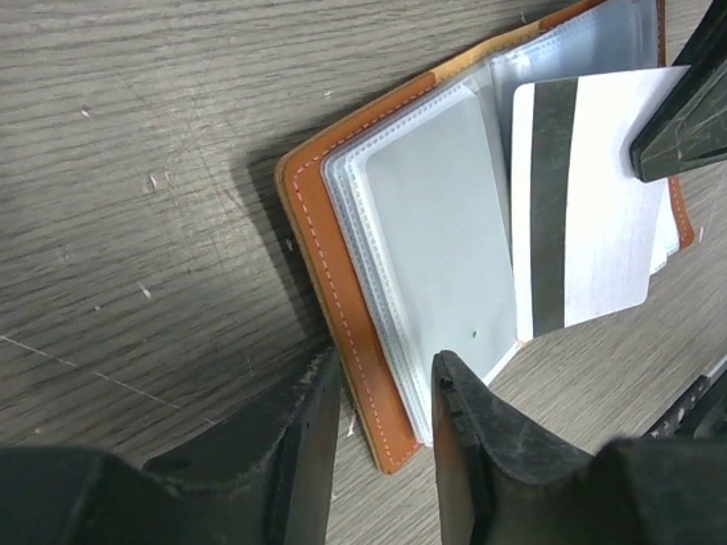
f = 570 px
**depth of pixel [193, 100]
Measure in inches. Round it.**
5 in, roughly.

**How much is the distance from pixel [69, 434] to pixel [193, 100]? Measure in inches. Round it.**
Roughly 3 in.

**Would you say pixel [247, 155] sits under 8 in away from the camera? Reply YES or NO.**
YES

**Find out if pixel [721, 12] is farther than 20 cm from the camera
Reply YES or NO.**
NO

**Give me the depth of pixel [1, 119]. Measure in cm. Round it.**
Estimated at 10 cm.

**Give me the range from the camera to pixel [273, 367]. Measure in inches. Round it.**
Roughly 6 in from the viewpoint.

